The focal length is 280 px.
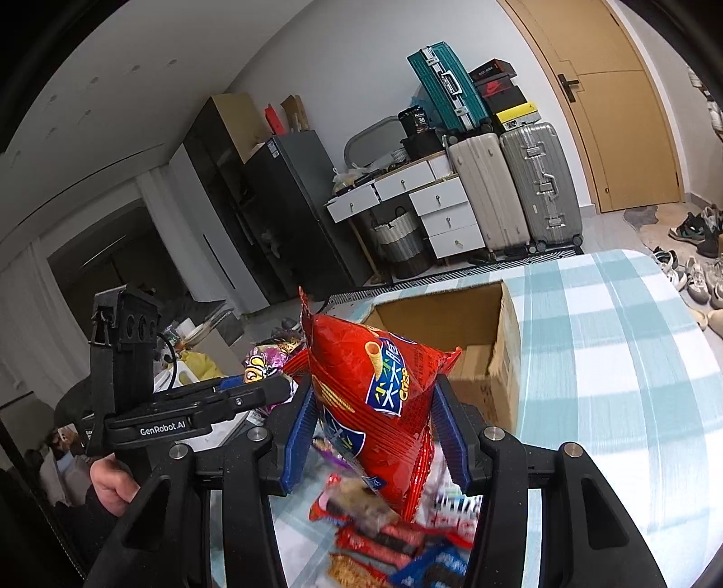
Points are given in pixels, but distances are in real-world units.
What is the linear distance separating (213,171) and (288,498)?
126.43 inches

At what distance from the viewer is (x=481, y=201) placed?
73.16 inches

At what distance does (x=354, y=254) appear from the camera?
2.367 m

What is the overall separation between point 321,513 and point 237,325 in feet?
6.334

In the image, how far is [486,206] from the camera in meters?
1.861

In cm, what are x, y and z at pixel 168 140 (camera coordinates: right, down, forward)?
(-247.0, -205.4, 213.6)

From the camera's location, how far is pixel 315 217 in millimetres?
2071

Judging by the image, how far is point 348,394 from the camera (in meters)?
0.090

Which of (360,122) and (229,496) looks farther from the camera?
(360,122)

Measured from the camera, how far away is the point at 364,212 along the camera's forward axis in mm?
2216

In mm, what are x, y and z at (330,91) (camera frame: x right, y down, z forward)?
(-396, -1977, 1888)

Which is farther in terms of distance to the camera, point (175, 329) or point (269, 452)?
point (175, 329)

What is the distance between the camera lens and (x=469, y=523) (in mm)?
161

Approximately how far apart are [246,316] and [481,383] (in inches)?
148.77

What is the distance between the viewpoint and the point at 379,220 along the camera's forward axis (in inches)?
89.60

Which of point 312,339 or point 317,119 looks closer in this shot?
point 312,339

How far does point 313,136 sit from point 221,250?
6.030 ft

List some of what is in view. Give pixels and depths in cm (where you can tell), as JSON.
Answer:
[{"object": "purple bag", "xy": [262, 364]}, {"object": "box", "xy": [493, 331]}, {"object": "red crisp bag", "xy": [374, 389], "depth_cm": 9.3}]
